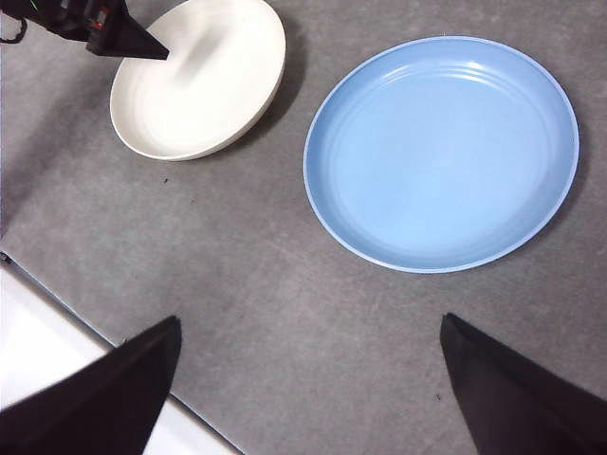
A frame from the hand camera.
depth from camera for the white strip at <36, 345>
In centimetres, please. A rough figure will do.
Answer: 41 centimetres
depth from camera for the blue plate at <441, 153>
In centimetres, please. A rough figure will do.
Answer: 34 centimetres
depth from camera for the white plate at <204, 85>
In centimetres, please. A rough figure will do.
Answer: 44 centimetres
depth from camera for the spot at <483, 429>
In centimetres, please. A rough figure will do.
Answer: 10 centimetres
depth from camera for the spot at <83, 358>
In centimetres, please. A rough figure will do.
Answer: 38 centimetres
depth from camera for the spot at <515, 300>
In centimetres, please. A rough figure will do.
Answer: 29 centimetres
